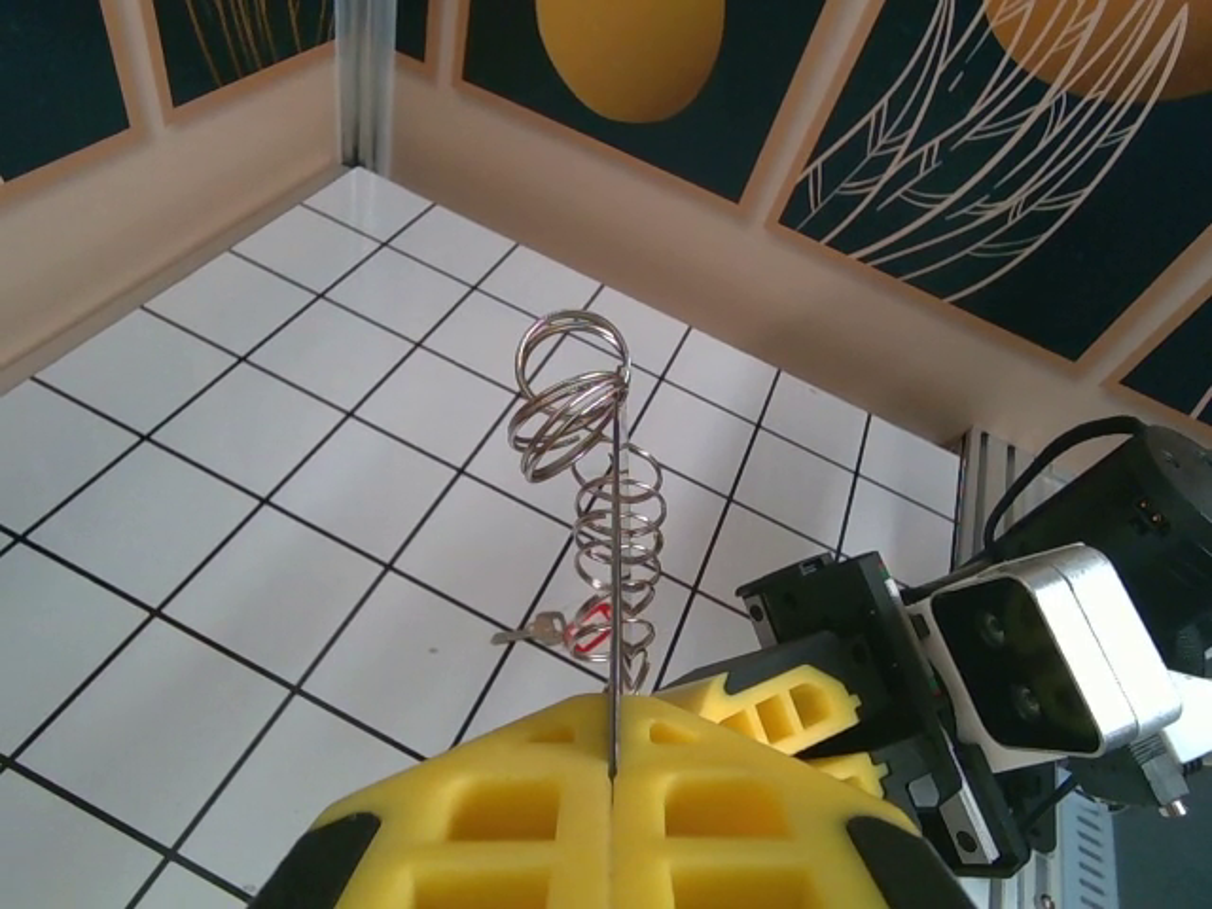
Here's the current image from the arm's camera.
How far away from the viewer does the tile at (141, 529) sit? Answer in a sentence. It's 19.1 inches away.
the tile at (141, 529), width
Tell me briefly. 3.6 inches
